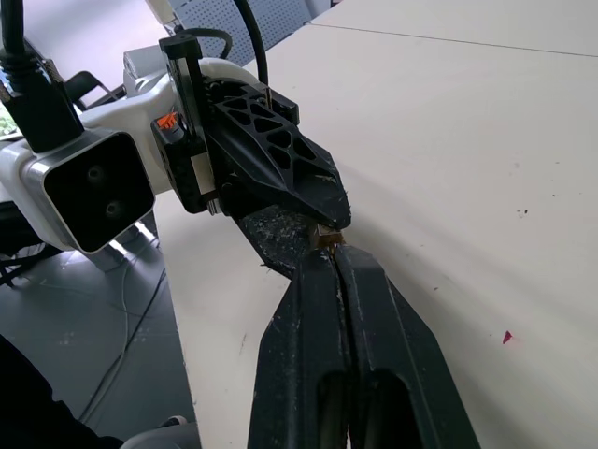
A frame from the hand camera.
[request] Which of point <234, 394> and point <104, 121> is at the front, depth-wise?
[reply] It's point <104, 121>.
[request] Which of point <277, 165> and point <244, 351> is at the front, depth-wise?
[reply] It's point <277, 165>.
[request] Give the 3D distance separating point <104, 121> and point <222, 148>.
[reply] I get 54 mm.
[request] how far away is point <65, 240> from the camera in this shot
[reply] It's 132 mm away.
